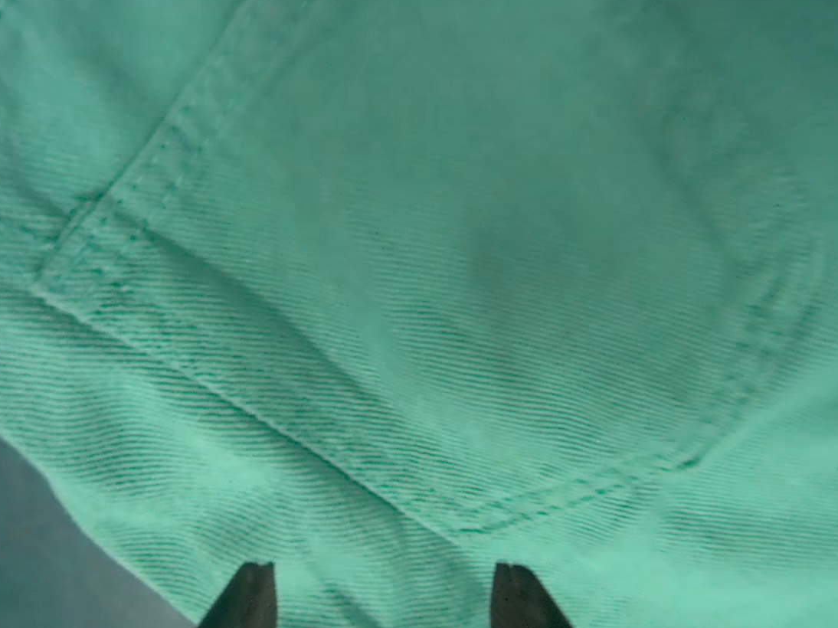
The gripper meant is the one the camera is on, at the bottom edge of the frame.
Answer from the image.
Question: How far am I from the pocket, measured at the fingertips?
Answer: The fingertips are 7.3 cm from the pocket.

